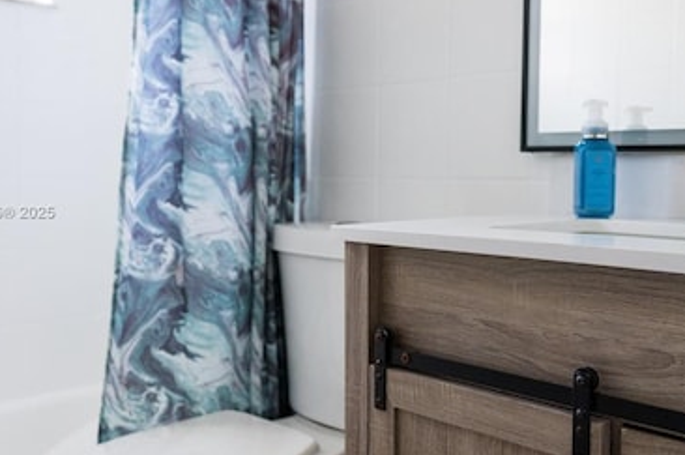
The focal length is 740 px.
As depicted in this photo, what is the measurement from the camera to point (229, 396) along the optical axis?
1533 millimetres

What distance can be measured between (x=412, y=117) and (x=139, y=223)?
0.59 meters

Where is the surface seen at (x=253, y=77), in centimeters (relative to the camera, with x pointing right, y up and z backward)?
(-18, 32, -158)

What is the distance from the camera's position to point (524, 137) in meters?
1.30

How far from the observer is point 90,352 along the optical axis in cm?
219

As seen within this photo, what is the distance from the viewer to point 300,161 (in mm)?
1728

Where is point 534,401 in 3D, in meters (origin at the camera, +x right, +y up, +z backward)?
(0.21, -0.19, -0.80)

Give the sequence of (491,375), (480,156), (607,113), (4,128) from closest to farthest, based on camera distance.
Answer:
(491,375), (607,113), (480,156), (4,128)

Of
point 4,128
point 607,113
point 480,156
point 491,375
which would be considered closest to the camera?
point 491,375

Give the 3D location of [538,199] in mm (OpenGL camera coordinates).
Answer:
(358, 51, -1319)

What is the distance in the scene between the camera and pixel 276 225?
5.26 ft

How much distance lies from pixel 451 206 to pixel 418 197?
9cm

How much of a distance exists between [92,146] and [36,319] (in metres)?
0.49

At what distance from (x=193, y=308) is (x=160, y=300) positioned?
0.07 m

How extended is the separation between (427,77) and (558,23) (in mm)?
330

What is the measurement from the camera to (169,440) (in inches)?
53.3

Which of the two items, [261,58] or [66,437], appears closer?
[261,58]

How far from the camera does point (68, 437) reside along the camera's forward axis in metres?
2.00

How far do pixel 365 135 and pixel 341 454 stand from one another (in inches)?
27.2

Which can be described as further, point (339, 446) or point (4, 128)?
point (4, 128)

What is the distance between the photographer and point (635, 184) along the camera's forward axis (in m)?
1.17

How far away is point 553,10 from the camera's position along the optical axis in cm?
126

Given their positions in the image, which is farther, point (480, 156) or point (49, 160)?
point (49, 160)
